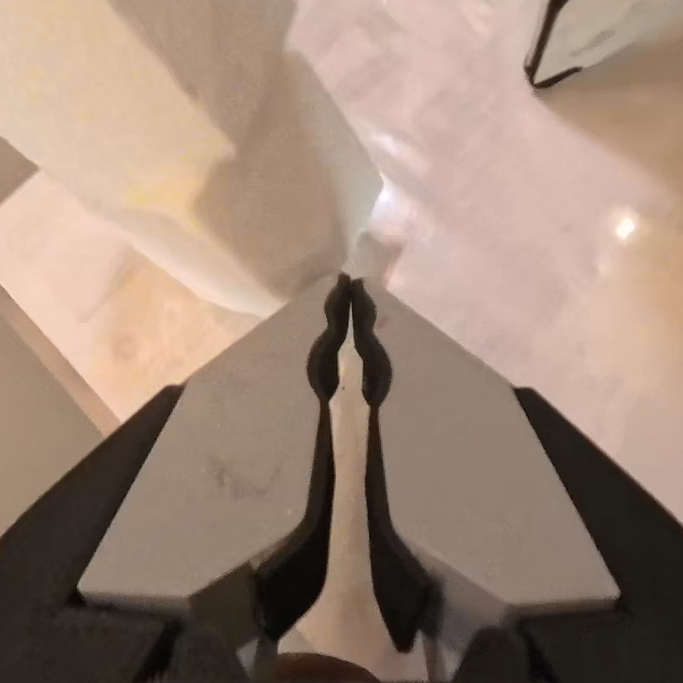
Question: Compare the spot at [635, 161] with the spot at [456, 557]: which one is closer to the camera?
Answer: Comparing the spot at [635, 161] and the spot at [456, 557], the smaller distance from the camera belongs to the spot at [456, 557].

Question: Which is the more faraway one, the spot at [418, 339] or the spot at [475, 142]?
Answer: In terms of distance to the camera, between the spot at [418, 339] and the spot at [475, 142] the larger belongs to the spot at [475, 142].

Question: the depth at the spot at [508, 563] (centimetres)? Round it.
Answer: The camera is separated from the spot at [508, 563] by 7 centimeters.

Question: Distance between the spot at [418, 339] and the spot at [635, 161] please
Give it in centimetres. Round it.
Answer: The estimated distance from the spot at [635, 161] to the spot at [418, 339] is 15 centimeters.

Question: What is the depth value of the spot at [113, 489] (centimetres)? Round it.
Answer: Looking through the camera, the spot at [113, 489] is about 8 centimeters away.

